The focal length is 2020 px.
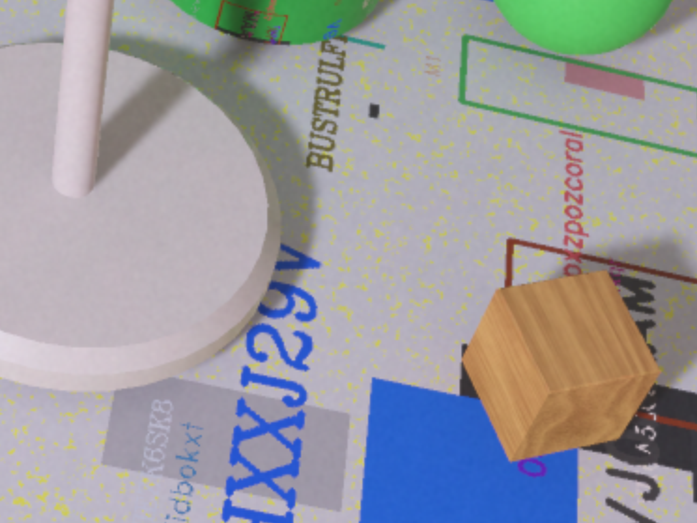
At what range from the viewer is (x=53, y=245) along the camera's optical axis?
543 millimetres

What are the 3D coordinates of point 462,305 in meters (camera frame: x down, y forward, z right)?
(0.013, 0.588, 0.033)

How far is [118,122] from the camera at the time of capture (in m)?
0.575

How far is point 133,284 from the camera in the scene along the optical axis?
1.776ft

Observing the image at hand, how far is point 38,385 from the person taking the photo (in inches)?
20.84

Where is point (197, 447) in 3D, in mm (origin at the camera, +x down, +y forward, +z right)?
(49, 536, -40)

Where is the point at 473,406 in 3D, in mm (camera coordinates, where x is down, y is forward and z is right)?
(41, 567, 35)

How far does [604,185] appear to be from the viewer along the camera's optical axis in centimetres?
63.1

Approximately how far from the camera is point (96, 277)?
0.540 meters

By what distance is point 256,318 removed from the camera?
56.7 centimetres

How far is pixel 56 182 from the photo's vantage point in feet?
1.815

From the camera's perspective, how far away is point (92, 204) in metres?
0.555
